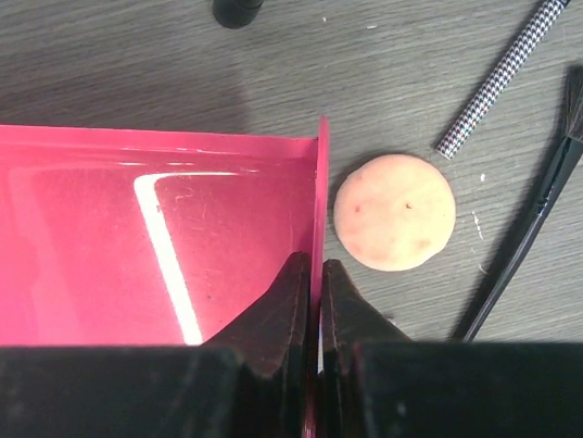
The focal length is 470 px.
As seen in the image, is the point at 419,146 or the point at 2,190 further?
the point at 419,146

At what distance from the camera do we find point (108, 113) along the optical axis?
222 mm

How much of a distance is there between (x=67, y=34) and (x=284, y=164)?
0.13 meters

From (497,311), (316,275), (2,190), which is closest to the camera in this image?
(316,275)

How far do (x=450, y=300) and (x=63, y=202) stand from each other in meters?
0.19

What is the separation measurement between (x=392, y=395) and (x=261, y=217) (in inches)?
5.09

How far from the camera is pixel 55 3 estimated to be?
20.9cm

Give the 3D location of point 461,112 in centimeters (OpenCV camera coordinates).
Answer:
(8.3, -5.1, 22.1)

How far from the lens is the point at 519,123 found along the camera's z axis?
22.2 centimetres

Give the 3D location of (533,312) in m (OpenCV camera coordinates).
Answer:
(0.134, 0.052, 0.250)

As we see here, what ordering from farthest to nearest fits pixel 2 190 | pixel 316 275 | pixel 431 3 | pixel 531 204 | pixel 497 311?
pixel 497 311 > pixel 531 204 > pixel 431 3 > pixel 2 190 > pixel 316 275

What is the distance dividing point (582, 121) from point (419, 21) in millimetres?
91

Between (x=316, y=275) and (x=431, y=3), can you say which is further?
(x=431, y=3)

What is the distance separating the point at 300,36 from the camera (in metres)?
0.21

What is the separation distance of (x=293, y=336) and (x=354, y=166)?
15.4cm

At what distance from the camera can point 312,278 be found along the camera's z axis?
12.0 centimetres

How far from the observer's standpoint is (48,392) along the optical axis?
0.109ft

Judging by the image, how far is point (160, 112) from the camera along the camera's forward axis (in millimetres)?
222

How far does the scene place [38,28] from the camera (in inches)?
8.35

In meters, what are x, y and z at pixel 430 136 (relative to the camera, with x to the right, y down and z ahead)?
(0.068, -0.040, 0.224)

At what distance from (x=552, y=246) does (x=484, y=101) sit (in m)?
0.09

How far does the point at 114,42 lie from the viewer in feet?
0.70

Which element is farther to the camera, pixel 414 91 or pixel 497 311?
pixel 497 311
